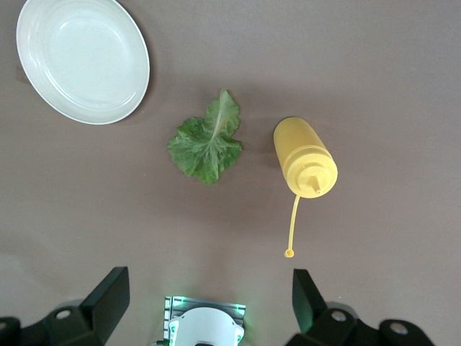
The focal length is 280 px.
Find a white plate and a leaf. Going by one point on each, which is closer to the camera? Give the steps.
White plate: pixel (82, 50), depth ≈ 43.0 cm
Leaf: pixel (202, 148), depth ≈ 48.2 cm
Depths: 43.0 < 48.2
Answer: white plate
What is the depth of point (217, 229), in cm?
58.0
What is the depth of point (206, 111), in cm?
46.4
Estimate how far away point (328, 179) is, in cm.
33.1
